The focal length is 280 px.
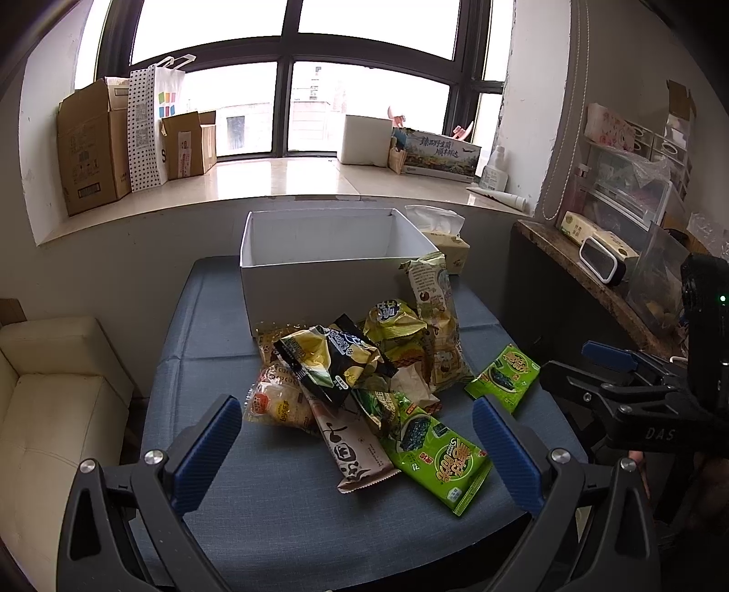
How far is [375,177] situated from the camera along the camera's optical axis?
2.369 ft

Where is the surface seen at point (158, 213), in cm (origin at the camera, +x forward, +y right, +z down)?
(45.2, -42.8, -21.8)

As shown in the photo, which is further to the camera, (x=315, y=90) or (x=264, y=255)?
(x=315, y=90)

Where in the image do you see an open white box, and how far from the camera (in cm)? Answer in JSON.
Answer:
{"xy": [328, 269], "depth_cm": 35.2}

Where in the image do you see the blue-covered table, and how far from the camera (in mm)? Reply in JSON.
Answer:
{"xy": [274, 524], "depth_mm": 206}

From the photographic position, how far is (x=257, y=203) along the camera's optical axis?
513 mm

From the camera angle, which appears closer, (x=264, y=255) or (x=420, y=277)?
(x=420, y=277)

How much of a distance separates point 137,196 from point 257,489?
784 mm

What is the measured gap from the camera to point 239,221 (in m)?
0.526

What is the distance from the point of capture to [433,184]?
0.763 metres

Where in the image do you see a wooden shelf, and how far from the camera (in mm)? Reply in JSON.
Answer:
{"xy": [592, 283], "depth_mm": 465}

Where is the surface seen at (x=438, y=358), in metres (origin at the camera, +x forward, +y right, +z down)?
(0.333, 0.096, 0.052)

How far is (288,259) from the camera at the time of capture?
1.765 feet

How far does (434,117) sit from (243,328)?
115.1 cm

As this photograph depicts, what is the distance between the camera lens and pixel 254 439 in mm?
275

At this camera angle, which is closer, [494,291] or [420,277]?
[420,277]

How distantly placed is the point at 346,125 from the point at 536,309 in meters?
1.018

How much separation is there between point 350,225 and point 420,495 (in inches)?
18.60

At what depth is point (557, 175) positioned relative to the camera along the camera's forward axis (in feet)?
1.962

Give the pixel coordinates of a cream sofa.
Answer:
(55, 410)

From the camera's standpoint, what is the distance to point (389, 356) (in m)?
0.378
